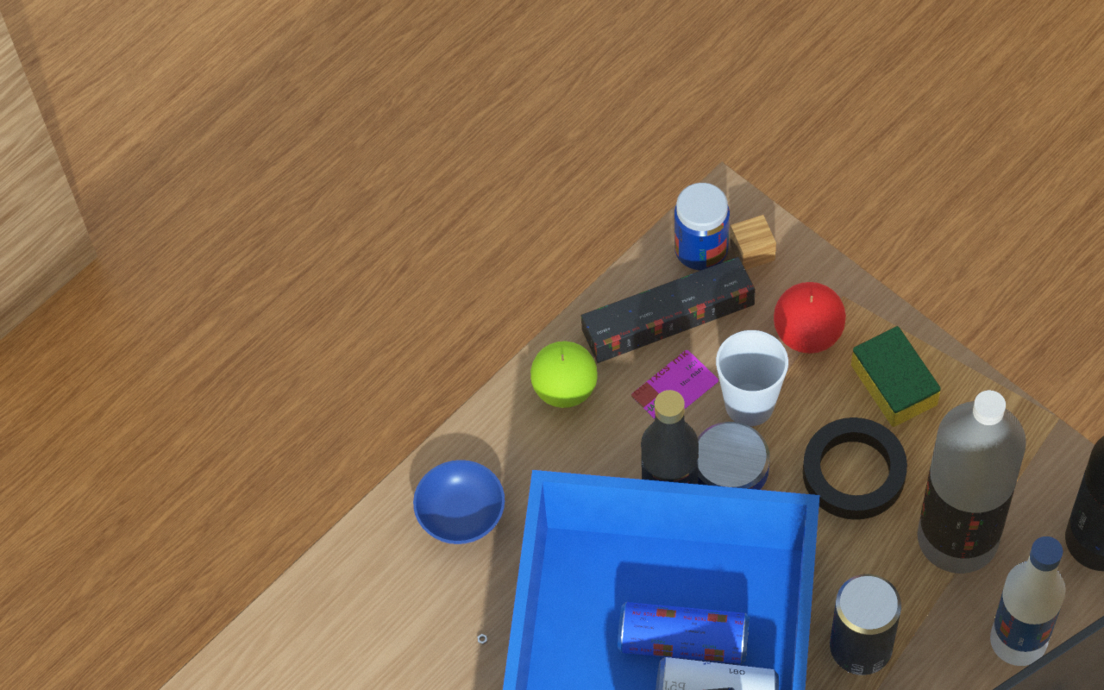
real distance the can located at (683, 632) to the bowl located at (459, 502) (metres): 0.30
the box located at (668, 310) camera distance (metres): 2.83
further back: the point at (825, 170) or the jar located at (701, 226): point at (825, 170)
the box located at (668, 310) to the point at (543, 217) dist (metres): 1.03
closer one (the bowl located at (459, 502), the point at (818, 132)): bowl located at (459, 502)
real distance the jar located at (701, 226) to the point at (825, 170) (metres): 1.08
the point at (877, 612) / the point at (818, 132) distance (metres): 1.46
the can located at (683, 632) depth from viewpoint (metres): 2.63
